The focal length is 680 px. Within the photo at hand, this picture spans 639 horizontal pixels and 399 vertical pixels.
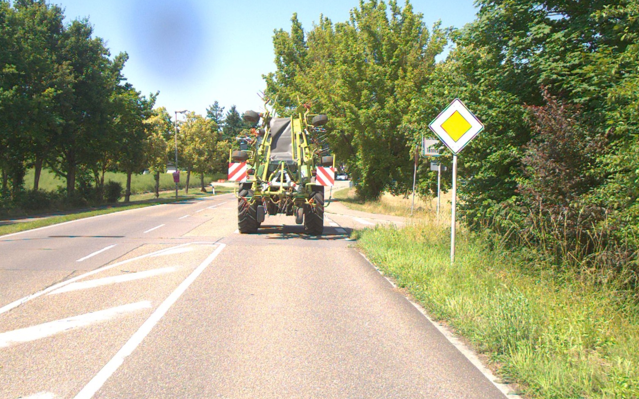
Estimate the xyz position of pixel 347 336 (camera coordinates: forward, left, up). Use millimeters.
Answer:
(6699, -266, -1264)

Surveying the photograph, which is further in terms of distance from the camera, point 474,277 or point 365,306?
point 474,277

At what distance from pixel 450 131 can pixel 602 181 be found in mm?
2259

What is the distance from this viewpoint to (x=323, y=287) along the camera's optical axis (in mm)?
9594

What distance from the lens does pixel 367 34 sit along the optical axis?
4384 cm

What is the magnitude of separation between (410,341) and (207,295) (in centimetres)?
320

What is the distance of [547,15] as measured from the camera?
460 inches

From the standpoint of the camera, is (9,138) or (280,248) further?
(9,138)

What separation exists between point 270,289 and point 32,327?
336 centimetres

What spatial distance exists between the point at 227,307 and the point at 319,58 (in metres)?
39.5

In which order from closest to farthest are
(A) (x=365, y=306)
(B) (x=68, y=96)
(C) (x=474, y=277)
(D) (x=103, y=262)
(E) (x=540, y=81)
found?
(A) (x=365, y=306) < (C) (x=474, y=277) < (E) (x=540, y=81) < (D) (x=103, y=262) < (B) (x=68, y=96)

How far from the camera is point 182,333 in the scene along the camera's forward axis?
676 cm

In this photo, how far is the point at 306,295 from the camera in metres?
8.94

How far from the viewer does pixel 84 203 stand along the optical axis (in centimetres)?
4253

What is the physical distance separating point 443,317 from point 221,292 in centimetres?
312

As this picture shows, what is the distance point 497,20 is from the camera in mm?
11786

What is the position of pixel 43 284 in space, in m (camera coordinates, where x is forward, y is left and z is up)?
(9.61, 3.91, -1.15)

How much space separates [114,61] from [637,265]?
135 feet

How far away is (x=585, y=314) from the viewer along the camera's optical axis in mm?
7304

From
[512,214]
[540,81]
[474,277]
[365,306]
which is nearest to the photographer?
[365,306]

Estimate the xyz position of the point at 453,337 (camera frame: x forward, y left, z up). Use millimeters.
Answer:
(6672, -1285, -1262)

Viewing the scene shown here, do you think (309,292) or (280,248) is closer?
(309,292)

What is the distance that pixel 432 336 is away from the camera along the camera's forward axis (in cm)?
670
